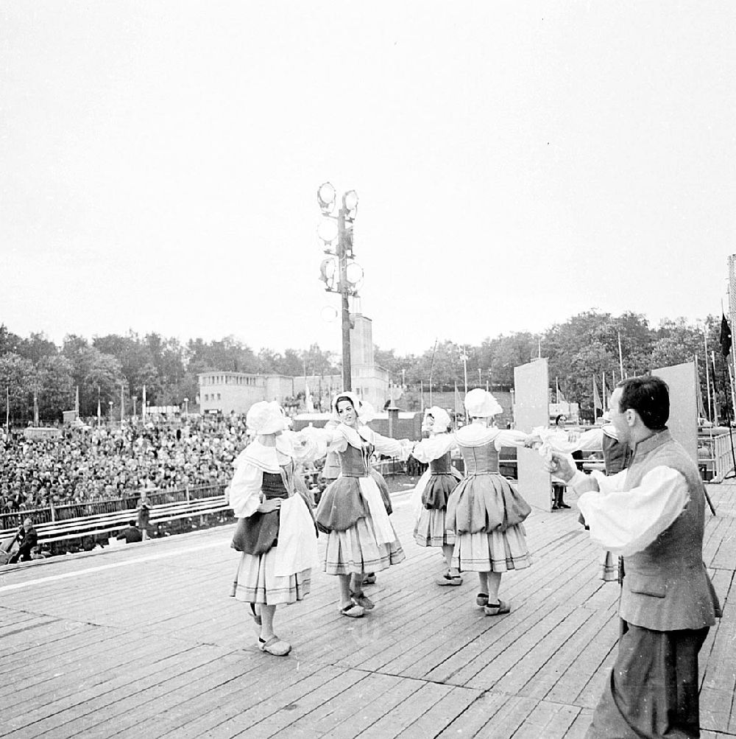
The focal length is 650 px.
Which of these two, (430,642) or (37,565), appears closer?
(430,642)

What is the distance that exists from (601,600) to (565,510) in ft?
16.2

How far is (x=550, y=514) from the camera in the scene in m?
9.13

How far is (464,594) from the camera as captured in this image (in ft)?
16.6

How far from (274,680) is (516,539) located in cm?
196

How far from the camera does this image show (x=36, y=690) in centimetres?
334

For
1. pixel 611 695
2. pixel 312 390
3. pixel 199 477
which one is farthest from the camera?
pixel 312 390

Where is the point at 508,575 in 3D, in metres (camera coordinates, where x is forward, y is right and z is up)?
(5.66, 1.24, -1.80)

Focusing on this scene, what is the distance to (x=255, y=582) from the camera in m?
3.79

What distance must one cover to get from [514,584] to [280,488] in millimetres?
2447

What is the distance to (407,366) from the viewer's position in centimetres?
7888

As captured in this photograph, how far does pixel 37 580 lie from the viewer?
573cm

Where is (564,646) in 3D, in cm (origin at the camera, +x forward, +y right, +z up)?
(377, 115, -162)

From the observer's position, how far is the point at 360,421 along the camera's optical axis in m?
5.10

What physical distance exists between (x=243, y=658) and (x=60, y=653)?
116cm

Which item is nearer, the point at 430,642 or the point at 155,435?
the point at 430,642

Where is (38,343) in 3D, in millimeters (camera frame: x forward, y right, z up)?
(48156, -24578, 1922)

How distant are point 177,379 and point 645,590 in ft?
250

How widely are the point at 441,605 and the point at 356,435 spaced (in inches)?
55.1

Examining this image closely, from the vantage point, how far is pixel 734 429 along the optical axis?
1781cm

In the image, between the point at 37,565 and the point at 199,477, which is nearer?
the point at 37,565

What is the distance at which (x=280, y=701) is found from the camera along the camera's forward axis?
3.12 metres

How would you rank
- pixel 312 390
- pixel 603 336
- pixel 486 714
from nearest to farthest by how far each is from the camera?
pixel 486 714 < pixel 603 336 < pixel 312 390
